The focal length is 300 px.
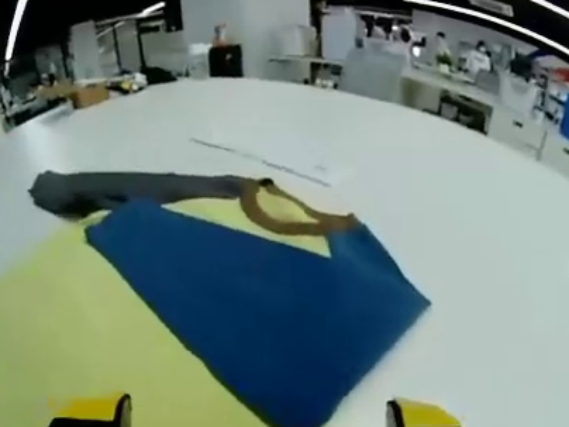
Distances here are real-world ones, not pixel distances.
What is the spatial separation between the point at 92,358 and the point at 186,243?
0.447 ft

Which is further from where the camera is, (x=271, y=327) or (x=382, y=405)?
(x=271, y=327)

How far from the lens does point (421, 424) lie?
7.6 centimetres

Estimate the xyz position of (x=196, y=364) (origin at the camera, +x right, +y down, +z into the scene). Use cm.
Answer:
(-5.7, 9.8, 17.2)

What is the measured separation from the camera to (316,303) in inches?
8.36

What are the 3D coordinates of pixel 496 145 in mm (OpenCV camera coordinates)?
(570, -206, 646)

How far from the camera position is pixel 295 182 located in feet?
1.260

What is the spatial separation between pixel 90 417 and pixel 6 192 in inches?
24.94

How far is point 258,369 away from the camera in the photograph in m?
0.166

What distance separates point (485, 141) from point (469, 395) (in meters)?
0.724

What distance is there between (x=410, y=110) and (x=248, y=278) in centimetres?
79.2

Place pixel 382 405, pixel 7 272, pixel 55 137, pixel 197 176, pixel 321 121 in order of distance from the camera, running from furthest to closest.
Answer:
1. pixel 55 137
2. pixel 321 121
3. pixel 197 176
4. pixel 7 272
5. pixel 382 405

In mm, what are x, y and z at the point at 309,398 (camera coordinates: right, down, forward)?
(17, 105, 149)

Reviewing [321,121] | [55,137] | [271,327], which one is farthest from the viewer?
[55,137]

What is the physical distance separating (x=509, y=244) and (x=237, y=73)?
2875 mm

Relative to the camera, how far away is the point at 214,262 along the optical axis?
246 mm

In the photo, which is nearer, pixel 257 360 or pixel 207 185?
pixel 257 360

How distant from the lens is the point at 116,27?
4.710 m

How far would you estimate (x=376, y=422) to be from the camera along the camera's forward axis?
14.3 centimetres

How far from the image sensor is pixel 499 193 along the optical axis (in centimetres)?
40.9

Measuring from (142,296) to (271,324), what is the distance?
0.357 ft

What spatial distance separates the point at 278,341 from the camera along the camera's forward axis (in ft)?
0.604

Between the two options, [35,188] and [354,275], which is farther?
[35,188]
